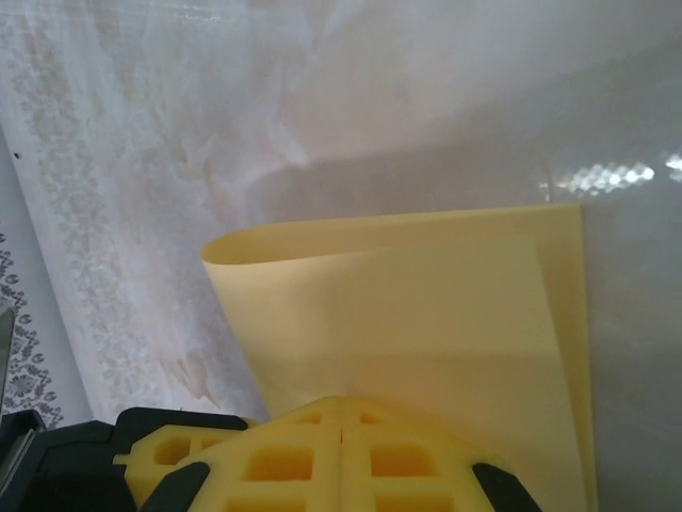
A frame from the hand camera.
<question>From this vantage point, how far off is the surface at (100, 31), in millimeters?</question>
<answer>183 millimeters from the camera.</answer>
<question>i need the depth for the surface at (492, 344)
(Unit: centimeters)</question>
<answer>Estimated at 6.8 centimeters.</answer>
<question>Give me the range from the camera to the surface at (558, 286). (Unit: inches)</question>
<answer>2.4 inches or so.</answer>
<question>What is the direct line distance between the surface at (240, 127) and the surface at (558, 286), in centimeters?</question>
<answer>It's about 9.3 centimeters.</answer>
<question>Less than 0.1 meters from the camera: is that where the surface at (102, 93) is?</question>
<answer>No.</answer>
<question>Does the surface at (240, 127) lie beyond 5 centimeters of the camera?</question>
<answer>Yes.</answer>
